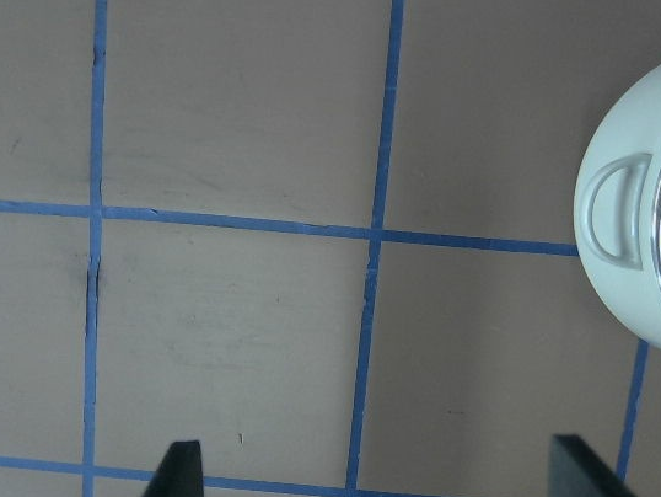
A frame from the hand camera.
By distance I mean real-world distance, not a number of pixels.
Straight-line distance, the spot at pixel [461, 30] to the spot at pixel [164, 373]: 15.2 inches.
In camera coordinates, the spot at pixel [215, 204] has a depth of 19.0 inches.
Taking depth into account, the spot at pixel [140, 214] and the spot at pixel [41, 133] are 4.2 inches apart.
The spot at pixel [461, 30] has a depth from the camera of 18.1 inches.
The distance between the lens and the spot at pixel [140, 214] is 19.1 inches.
